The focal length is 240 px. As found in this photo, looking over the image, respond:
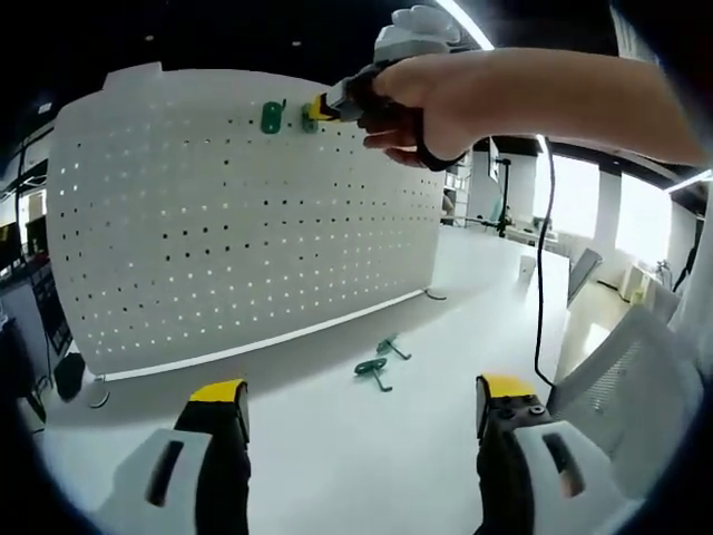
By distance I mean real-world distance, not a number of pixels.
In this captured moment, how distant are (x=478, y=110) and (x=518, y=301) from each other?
1.935 feet

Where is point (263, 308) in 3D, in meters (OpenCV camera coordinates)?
(-0.135, 0.050, 0.308)

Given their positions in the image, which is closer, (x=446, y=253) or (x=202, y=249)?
(x=202, y=249)

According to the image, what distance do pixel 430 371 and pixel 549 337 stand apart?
0.307 metres

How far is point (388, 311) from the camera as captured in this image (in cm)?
46.1

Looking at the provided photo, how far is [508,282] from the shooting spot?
2.200ft

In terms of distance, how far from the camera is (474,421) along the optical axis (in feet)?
0.682

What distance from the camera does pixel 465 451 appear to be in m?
0.171

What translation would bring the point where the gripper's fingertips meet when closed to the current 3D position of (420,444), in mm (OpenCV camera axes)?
(64, 124, 63)

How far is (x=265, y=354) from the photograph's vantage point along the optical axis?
307mm

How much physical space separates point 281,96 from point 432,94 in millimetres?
217

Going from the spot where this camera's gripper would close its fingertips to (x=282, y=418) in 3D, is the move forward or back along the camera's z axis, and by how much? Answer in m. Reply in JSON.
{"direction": "forward", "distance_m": 0.084}

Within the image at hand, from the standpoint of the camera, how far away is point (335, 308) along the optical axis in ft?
1.297

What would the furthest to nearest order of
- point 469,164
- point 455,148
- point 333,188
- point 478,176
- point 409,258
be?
point 478,176 → point 469,164 → point 409,258 → point 333,188 → point 455,148

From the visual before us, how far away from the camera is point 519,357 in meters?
0.314

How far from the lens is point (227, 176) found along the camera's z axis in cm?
22.5

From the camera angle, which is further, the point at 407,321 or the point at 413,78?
the point at 407,321

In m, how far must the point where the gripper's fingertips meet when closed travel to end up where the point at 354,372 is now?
0.186

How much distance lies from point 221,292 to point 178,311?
0.065m

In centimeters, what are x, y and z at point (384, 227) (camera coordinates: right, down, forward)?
(4.4, -7.9, 41.3)

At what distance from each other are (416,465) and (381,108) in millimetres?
338

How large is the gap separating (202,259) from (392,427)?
11.29 inches

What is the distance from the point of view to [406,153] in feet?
0.746

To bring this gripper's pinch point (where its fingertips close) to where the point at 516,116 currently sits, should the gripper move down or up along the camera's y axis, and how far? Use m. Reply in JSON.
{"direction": "up", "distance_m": 0.135}

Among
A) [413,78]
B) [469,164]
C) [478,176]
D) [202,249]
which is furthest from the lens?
[478,176]

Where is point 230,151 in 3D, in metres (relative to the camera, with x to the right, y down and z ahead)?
(-0.150, -0.140, 0.216)

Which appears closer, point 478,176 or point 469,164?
point 469,164
